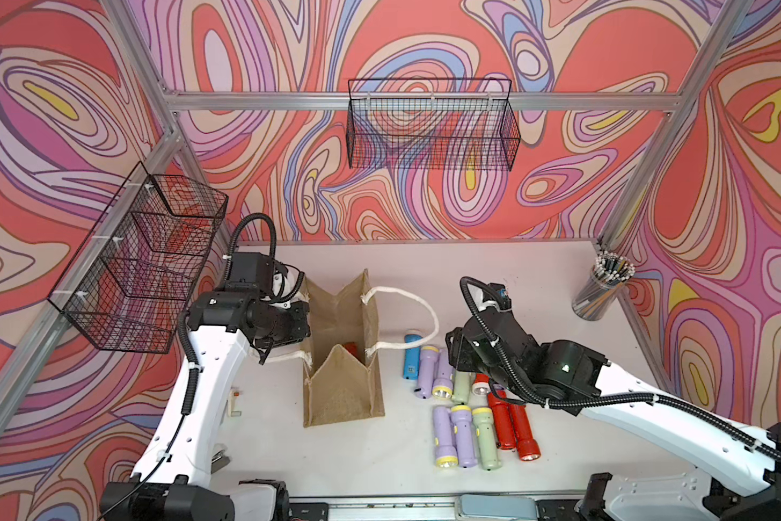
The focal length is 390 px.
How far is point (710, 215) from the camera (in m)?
0.84
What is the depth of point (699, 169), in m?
0.86
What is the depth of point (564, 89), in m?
0.91
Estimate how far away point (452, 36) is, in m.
0.85
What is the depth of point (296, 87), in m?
0.91
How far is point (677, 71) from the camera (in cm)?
87.3
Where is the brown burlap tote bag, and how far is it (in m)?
(342, 377), 0.781 m
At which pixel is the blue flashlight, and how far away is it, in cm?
(411, 366), 93.3 cm
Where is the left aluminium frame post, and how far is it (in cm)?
(180, 128), 94.6 cm
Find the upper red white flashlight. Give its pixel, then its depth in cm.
(479, 396), 90.4 cm
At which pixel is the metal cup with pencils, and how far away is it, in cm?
(610, 272), 91.9 cm
